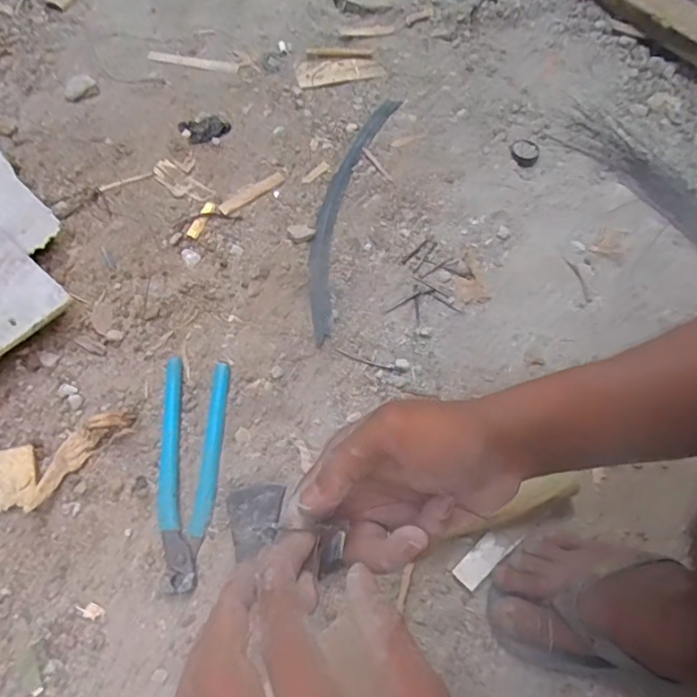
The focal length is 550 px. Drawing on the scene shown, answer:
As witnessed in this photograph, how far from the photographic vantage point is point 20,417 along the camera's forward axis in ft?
1.805

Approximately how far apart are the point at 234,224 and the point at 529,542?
1.570 ft

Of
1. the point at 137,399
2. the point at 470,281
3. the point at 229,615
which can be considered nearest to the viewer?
the point at 229,615

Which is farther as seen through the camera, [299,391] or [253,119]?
[253,119]

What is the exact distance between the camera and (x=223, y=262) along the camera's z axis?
650mm

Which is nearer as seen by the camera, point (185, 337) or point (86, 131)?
point (185, 337)

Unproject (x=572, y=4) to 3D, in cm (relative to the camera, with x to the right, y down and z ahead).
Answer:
(38.9, -59.9, 96.2)

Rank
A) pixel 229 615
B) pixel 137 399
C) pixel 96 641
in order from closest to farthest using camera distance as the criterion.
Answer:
1. pixel 229 615
2. pixel 96 641
3. pixel 137 399

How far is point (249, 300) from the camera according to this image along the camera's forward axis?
62.9 centimetres

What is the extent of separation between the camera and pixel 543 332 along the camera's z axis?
60.4cm

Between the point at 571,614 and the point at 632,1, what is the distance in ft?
3.241

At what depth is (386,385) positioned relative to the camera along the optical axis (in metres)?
0.574

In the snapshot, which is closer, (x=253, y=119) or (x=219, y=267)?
(x=219, y=267)

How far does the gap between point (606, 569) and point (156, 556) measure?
1.265ft

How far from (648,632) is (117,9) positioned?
108.1 cm

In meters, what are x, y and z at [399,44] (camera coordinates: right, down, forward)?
(0.078, -0.471, 0.856)

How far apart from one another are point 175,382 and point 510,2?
2.823 feet

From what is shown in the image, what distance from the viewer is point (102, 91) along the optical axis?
2.530 ft

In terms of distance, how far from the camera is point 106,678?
44.7 cm

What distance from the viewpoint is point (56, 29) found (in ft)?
2.805

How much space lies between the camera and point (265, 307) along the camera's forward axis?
0.624 meters

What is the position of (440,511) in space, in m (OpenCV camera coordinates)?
(0.048, 0.085, 0.288)

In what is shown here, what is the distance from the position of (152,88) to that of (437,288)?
51.0 centimetres
